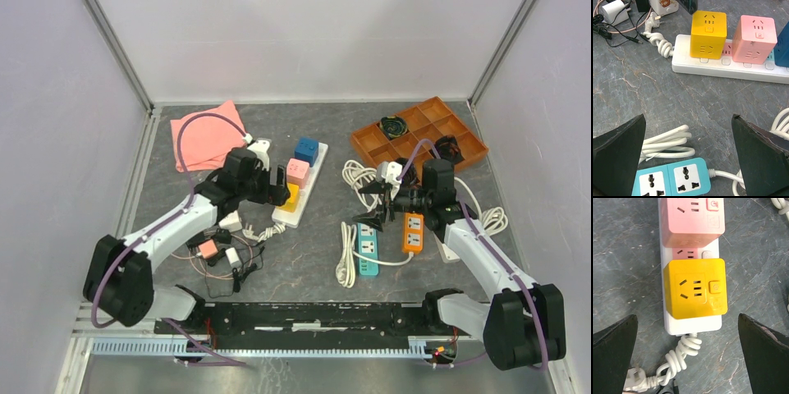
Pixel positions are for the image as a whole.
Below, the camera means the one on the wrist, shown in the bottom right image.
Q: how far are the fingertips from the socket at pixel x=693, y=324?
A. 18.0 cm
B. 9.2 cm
B
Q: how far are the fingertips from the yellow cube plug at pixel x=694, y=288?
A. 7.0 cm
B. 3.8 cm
B
